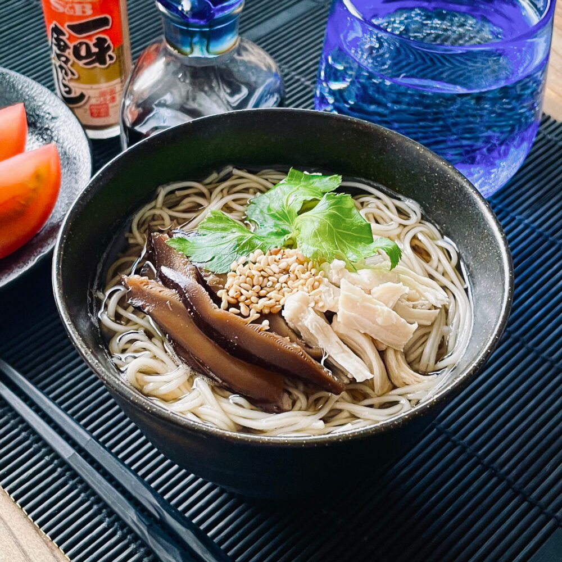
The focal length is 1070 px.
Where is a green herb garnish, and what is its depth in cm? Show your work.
Location: (289, 227)
Edge pixels: (168, 240), (392, 240)
Span in pixels = 392 - 168 = 224 px
Physical span ~ 8.5 cm
Distance from the camera = focal length * physical span / span in pixels = 1070 * 8.5 / 224 = 40.6 cm
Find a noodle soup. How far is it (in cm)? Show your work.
Location: (291, 305)
Edge pixels: (98, 294), (471, 313)
Span in pixels = sqrt((471 - 98)**2 + (313 - 294)**2) = 373 px
Physical span ~ 13.7 cm
Distance from the camera = focal length * physical span / span in pixels = 1070 * 13.7 / 373 = 39.3 cm
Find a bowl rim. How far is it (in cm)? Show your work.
Location: (257, 438)
Edge pixels: (58, 307), (510, 307)
Span in pixels = 510 - 58 = 452 px
Physical span ~ 14.2 cm
Distance from the camera = focal length * physical span / span in pixels = 1070 * 14.2 / 452 = 33.6 cm
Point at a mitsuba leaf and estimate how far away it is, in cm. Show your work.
Location: (221, 243)
Edge pixels: (170, 245), (282, 239)
Span in pixels = sqrt((282 - 170)**2 + (245 - 239)**2) = 112 px
Physical span ~ 4.3 cm
Distance from the camera = focal length * physical span / span in pixels = 1070 * 4.3 / 112 = 41.1 cm
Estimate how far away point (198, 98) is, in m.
0.48
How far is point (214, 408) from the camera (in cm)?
37.7
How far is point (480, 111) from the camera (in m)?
0.44
